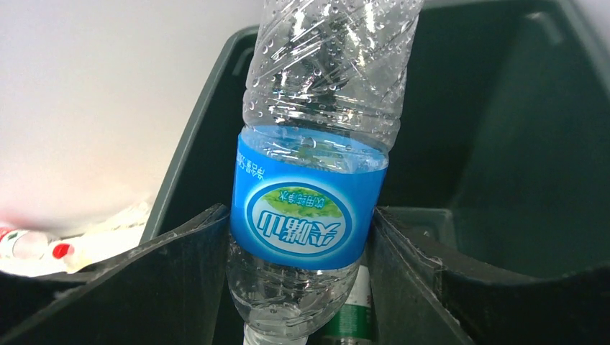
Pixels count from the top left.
the spot at (x=213, y=126) z-depth:
25.1 cm
depth reading for the spot at (x=116, y=231):
60.6 cm
camera distance the spot at (x=514, y=99) minus the spot at (x=196, y=308):
16.7 cm
nearer of the spot at (x=222, y=121) and the spot at (x=492, y=139):
the spot at (x=222, y=121)
camera-to-spot at (x=88, y=146) distance:
47.5 cm
